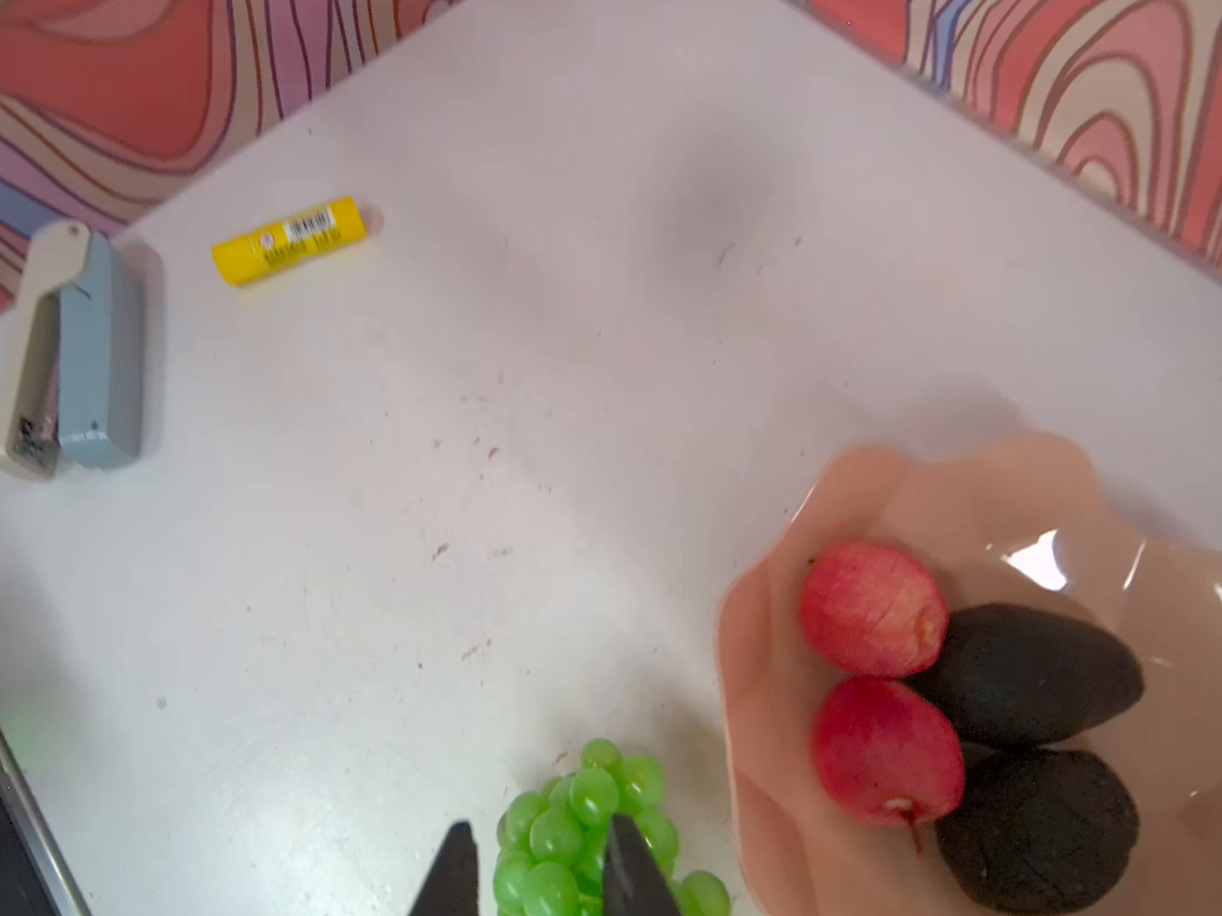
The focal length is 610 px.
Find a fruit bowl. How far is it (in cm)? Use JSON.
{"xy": [1035, 545], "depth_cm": 30.2}
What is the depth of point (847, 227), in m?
0.410
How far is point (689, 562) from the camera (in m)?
0.339
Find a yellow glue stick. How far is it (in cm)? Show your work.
Position in the image: (327, 227)
Edge pixels: (218, 268), (360, 214)
Span in the image = √((360 - 218)² + (268 - 214)²) = 152 px
Physical span ≈ 9.7 cm
Depth = focal length · physical span / span in the image = 610 · 9.7 / 152 = 38.9 cm
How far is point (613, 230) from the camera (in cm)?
41.7
